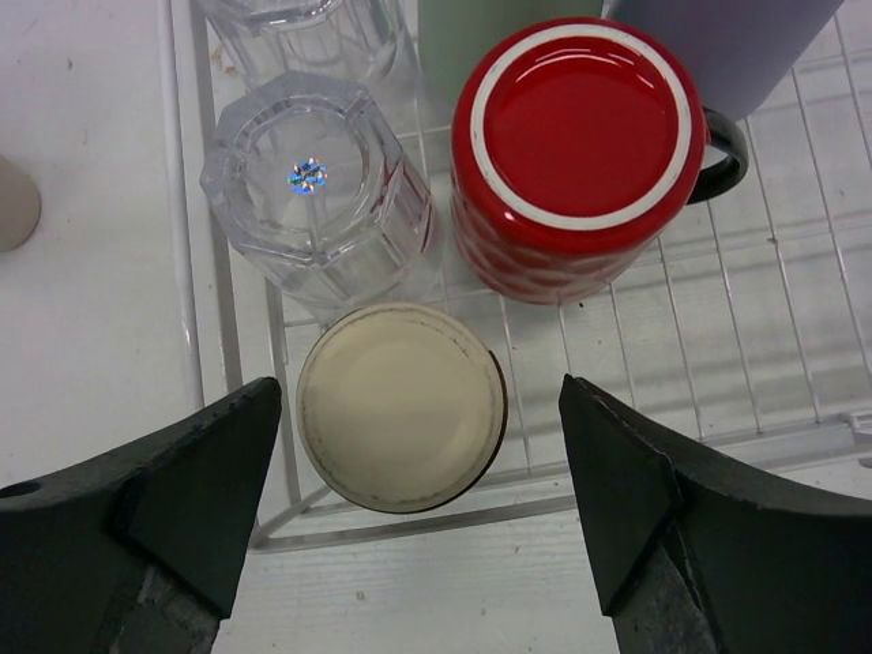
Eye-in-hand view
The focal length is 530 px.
1. Is the gripper's right side, from the camera's view, the side facing the red mug @ (582, 130)? Answer in JSON.
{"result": "yes"}
2. From the camera's view, to which side is the gripper displaced from the red mug @ (582, 130), left or right? Answer in JSON.
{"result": "left"}
3. For a loop over y counting down from height-1 in top-left-origin pixel coordinates, which is reached first, the pale green tumbler @ (458, 30) or the red mug @ (582, 130)? Answer in JSON.
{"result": "the red mug"}
